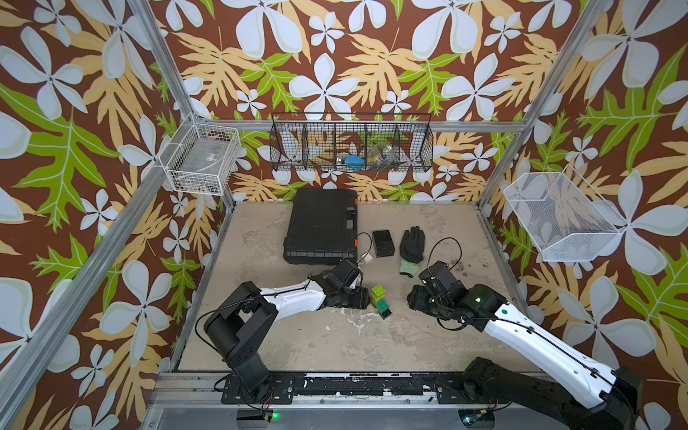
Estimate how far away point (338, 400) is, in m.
0.74
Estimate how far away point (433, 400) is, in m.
0.74
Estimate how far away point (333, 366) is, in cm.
80.0
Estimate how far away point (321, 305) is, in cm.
64.6
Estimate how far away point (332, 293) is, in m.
0.66
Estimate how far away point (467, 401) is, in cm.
73.4
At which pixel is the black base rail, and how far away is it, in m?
(248, 388), 0.622 m
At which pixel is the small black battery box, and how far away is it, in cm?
(384, 247), 101.3 cm
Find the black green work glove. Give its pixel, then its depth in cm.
(412, 247), 105.9 cm
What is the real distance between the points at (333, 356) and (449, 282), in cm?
45.1
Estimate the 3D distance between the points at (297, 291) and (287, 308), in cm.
4.1
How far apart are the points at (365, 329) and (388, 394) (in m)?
0.19
